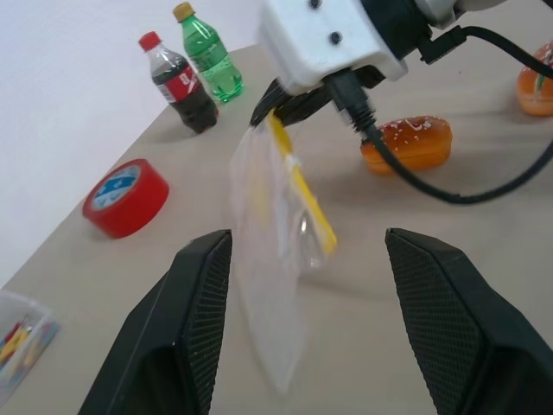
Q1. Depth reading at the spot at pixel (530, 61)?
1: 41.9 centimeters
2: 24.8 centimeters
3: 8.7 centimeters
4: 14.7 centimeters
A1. 2

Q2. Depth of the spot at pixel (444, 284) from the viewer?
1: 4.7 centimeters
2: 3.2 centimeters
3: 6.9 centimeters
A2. 3

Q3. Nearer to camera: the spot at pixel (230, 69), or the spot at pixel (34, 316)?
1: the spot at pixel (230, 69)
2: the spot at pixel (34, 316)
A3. 2

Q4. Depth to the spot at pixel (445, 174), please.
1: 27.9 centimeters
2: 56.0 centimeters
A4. 1

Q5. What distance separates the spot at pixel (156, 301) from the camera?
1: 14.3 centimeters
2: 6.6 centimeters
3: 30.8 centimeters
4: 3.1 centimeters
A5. 2

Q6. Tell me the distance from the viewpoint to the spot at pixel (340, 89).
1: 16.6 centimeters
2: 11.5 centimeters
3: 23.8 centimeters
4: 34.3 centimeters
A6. 1

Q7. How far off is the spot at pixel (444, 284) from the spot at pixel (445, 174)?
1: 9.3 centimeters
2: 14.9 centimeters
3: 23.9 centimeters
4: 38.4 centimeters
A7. 3

